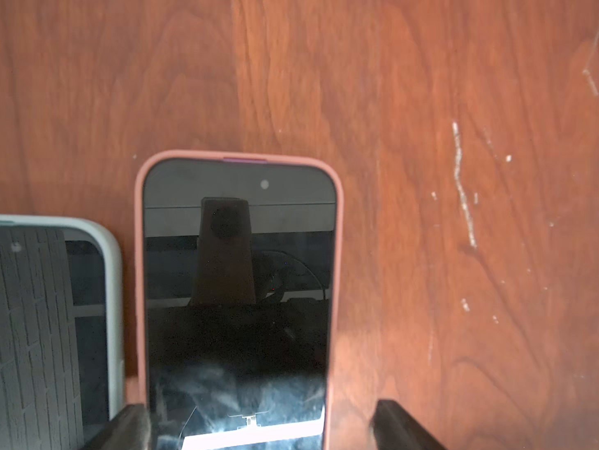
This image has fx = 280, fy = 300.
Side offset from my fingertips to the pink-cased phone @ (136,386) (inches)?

2.1 to the left

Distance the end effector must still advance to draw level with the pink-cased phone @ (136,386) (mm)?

16

